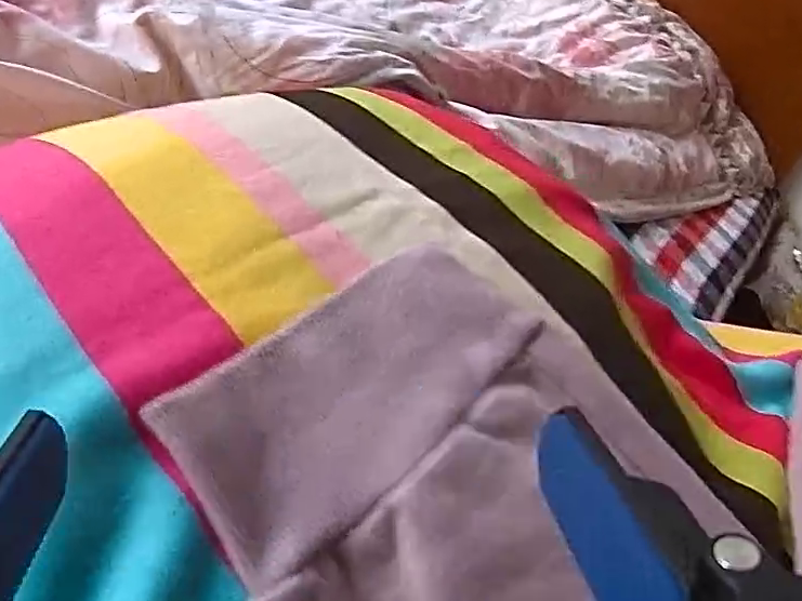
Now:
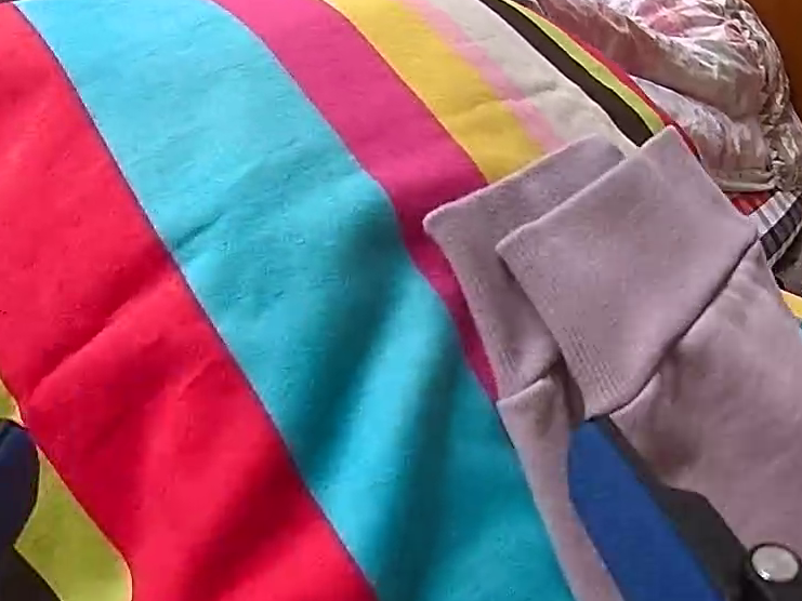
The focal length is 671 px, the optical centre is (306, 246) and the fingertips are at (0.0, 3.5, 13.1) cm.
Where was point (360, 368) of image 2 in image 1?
[92, 584]
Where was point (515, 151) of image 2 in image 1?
[295, 298]
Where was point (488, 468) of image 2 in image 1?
out of view
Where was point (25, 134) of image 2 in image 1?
out of view
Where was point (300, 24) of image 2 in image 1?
[55, 201]
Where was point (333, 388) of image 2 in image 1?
out of view
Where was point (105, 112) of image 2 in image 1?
out of view
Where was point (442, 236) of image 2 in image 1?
[165, 430]
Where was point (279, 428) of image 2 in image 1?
out of view
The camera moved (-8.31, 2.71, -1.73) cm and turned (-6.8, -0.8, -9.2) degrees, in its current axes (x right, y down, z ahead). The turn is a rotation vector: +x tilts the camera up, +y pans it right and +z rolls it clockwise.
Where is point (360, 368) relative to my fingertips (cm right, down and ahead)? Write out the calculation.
Match in image 1: (92, 584)
Lens distortion: too large to triangulate
Depth ≈ 18.6 cm
Right of the camera = (x - centre x) * depth / focal length = (360 - 306) * 18.6 / 671 = 1.5 cm
Down from the camera = (y - centre y) * depth / focal length = (368 - 246) * 18.6 / 671 = 3.4 cm
Offset = (right, down, depth) - fingertips = (1.5, 3.4, 18.6) - (0.0, 3.5, 13.1) = (1.5, -0.1, 5.5) cm
Between the fingers? no
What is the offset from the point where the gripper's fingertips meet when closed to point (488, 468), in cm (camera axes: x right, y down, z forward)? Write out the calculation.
Match in image 1: out of view, so can't triangulate
Depth ≈ 18.5 cm
Right of the camera ≈ 5.4 cm
Down from the camera ≈ 6.6 cm
Offset = (right, down, depth) - fingertips = (5.4, 6.6, 18.5) - (0.0, 3.5, 13.1) = (5.4, 3.1, 5.4) cm
Between the fingers? no
